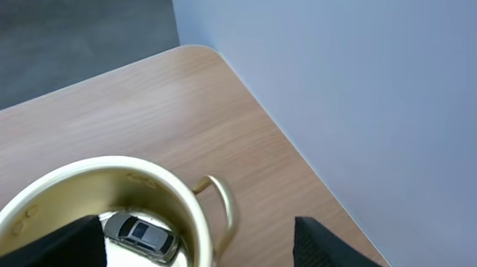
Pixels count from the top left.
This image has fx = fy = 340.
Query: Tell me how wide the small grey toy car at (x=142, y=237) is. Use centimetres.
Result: 2.7 centimetres.
